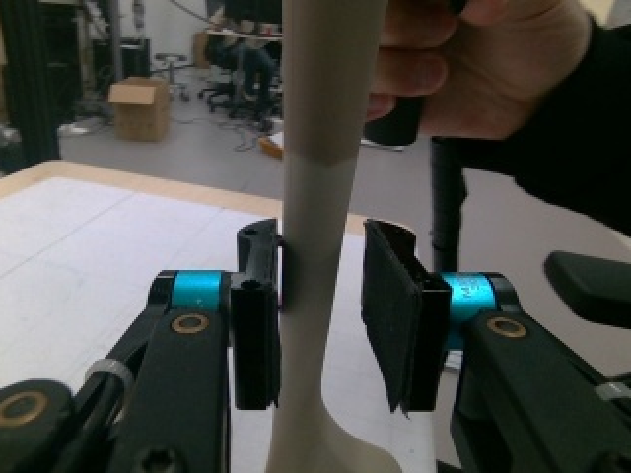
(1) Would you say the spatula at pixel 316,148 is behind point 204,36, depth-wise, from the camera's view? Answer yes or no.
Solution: No.
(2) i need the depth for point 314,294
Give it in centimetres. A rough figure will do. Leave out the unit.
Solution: 10
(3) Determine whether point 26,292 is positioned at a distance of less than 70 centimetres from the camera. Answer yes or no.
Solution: Yes.
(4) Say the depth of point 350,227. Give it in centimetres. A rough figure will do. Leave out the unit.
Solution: 57
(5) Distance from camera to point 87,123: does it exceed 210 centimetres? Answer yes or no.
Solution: Yes.
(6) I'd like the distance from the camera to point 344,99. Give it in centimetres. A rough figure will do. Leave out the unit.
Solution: 8
